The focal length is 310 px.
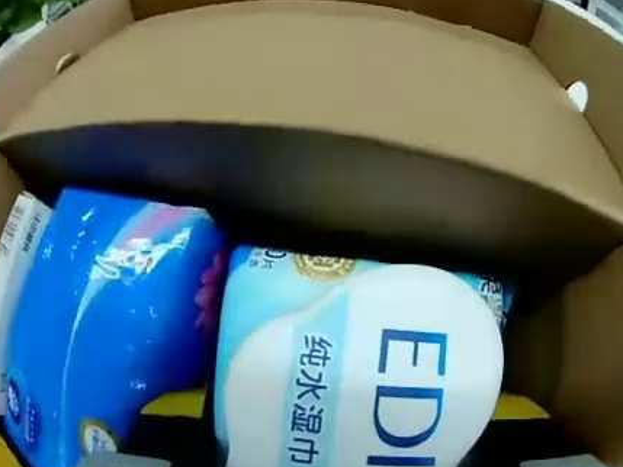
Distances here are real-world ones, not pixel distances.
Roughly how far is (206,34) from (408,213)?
118 millimetres

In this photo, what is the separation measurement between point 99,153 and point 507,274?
0.146 m

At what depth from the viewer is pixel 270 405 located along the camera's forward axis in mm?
68

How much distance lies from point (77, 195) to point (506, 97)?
0.169 meters

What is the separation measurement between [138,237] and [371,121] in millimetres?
79

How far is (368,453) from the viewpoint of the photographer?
6.0cm

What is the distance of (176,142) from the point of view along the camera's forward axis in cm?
7.5

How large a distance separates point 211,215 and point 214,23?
10.3cm

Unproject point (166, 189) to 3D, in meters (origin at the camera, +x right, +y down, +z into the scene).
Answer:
(-0.050, -0.016, 0.096)

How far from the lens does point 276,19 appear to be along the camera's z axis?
11.7 cm

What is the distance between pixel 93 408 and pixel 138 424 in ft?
0.063

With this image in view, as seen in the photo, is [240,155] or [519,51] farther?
[519,51]

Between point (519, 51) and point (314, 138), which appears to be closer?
point (314, 138)

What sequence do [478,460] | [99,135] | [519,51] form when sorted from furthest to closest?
[519,51]
[99,135]
[478,460]

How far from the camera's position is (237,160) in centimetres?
7.6

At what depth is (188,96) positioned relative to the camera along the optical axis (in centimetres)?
7.5

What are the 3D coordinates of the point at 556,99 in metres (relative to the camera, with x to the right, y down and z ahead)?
(0.095, -0.056, 0.083)

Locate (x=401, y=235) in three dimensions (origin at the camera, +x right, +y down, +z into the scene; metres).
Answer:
(0.026, 0.000, 0.086)

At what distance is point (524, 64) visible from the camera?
102mm

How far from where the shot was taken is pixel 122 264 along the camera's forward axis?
8.7cm

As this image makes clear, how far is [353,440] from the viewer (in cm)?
6.2

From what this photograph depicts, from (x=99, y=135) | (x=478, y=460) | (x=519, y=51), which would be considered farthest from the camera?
(x=519, y=51)
